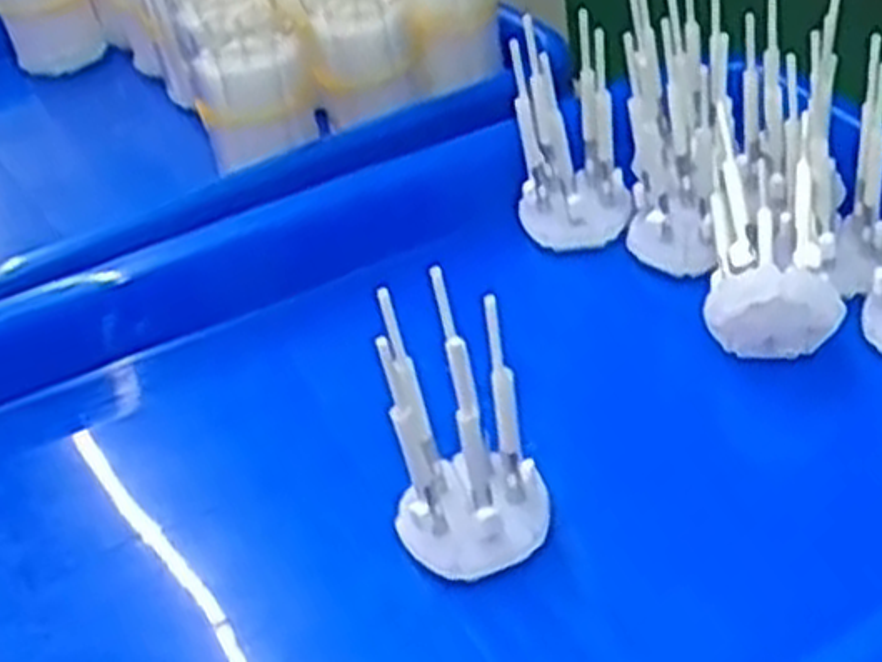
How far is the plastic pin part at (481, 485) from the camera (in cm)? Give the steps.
Edges: (431, 266), (513, 567)
Real size ≈ 7.6 cm
Apparent size = √((513 - 431)² + (567 - 266)²) = 312 px
Focal length ≈ 1250 px
Distance = focal length × real size / apparent size = 1250 × 7.6 / 312 = 30.4 cm
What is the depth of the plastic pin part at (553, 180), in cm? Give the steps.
Edges: (580, 10), (594, 249)
Real size ≈ 7.9 cm
Apparent size = √((594 - 580)² + (249 - 10)²) = 239 px
Distance = focal length × real size / apparent size = 1250 × 7.9 / 239 = 41.3 cm
